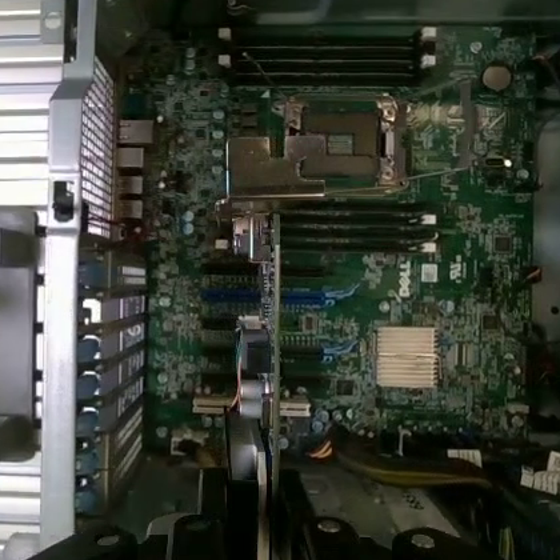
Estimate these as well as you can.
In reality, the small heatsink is 45 mm wide.
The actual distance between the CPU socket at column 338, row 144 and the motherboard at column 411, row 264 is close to 105 mm.
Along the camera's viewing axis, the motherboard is 392 mm out.
